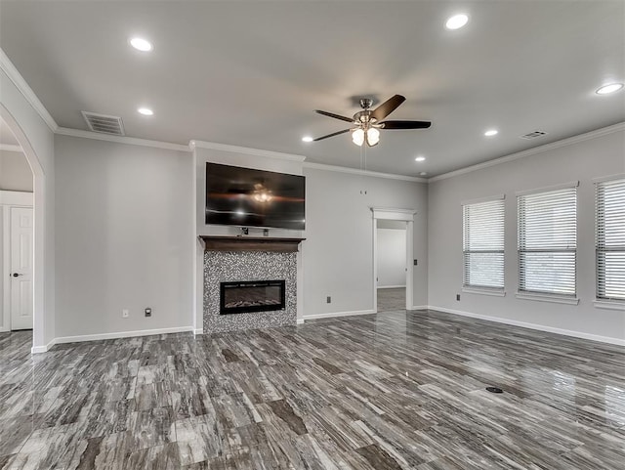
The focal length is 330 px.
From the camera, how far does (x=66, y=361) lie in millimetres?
3879

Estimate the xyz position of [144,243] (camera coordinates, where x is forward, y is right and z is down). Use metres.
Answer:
(5.12, -2.65, 0.14)

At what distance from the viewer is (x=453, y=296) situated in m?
7.05

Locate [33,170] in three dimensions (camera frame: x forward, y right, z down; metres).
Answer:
(4.10, -3.52, -0.81)

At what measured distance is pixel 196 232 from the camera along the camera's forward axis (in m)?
5.21

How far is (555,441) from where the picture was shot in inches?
88.9

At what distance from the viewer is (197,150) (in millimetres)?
5285

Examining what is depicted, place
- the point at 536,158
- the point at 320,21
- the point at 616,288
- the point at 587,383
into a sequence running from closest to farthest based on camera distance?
the point at 320,21 < the point at 587,383 < the point at 616,288 < the point at 536,158

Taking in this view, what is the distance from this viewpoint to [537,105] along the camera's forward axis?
152 inches

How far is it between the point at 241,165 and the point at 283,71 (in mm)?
2657

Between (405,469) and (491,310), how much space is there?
5157 mm

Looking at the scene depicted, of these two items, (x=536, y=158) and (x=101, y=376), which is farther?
(x=536, y=158)

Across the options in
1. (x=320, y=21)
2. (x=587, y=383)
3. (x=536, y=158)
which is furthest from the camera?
(x=536, y=158)

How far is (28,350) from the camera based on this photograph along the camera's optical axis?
4324mm

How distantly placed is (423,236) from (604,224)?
134 inches

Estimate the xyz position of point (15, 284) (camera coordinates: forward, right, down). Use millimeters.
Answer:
(5344, -4885, 818)

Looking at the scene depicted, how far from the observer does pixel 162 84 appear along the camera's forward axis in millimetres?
3400

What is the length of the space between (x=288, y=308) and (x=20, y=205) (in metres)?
4.78

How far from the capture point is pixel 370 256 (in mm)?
6996

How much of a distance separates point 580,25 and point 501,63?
589 millimetres

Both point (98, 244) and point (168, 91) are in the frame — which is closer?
point (168, 91)

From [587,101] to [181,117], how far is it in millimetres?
4933

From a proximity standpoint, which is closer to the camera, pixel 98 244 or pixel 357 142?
pixel 357 142
